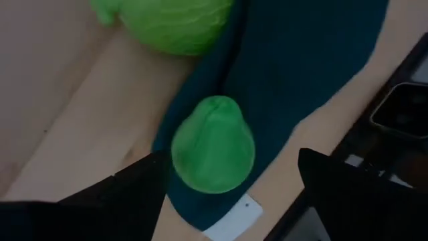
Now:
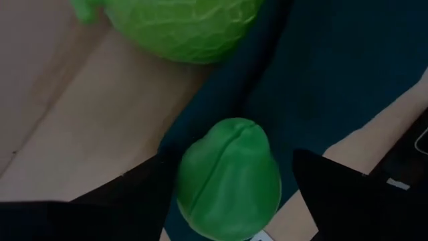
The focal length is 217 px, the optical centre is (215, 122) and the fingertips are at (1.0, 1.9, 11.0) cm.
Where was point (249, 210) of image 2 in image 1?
[229, 166]
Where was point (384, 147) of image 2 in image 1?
[348, 122]
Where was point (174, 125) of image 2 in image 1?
[169, 107]
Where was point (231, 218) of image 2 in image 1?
[216, 173]
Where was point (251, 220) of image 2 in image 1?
[232, 174]
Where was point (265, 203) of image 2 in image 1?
[241, 160]
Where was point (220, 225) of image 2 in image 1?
[209, 179]
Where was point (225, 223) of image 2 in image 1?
[212, 177]
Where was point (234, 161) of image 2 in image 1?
[215, 125]
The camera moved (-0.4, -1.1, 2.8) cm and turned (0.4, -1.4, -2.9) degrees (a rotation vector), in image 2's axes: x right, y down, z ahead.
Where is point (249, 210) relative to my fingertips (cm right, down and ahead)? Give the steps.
Same point in image 1: (229, 166)
Lens distortion: small
With the camera's turn undone = (229, 166) rotated by (-0.4, 1.4, 2.9) degrees = (232, 168)
Shift in y = 168 - 210 = -42 px
Pixels from centre = 168 - 122 = 46 px
Depth = (focal length × move down - pixels from centre × move ahead) / shift = (217 × (-1.1) - 46 × 2.8) / (-42) = (-238.7 - 128.8) / (-42) = -367.5 / (-42) = 8.8 cm
Right of the camera = (x - centre x) × depth / focal length = (249 - 215) × 8.8 / 217 = 1.4 cm
Down from the camera = (y - centre y) × depth / focal length = (210 - 122) × 8.8 / 217 = 3.6 cm
From the fingertips = (right, down, depth) - fingertips = (1.4, 3.6, 8.8) - (1.0, 1.9, 11.0) = (0.4, 1.7, -2.2) cm
If I closed now, would that point be between the fingertips? maybe
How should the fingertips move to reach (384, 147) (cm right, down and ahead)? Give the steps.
Same point in image 1: (348, 122)
Lens distortion: small
With the camera's turn undone = (348, 122) rotated by (-0.4, 1.4, 2.9) degrees = (355, 130)
Shift in x = 355 - 384 = -29 px
Pixels from centre = 355 - 215 = 140 px
Depth = (focal length × move right - pixels from centre × move ahead) / shift = (217 × (-0.4) - 140 × 2.8) / (-29) = (-86.8 - 392) / (-29) = -478.8 / (-29) = 16.5 cm
Right of the camera ≈ 13.1 cm
Down from the camera ≈ 1.9 cm
From the fingertips = (right, down, depth) - fingertips = (13.1, 1.9, 16.5) - (1.0, 1.9, 11.0) = (12.1, 0.0, 5.5) cm
If I closed now, would that point be between the fingertips? no
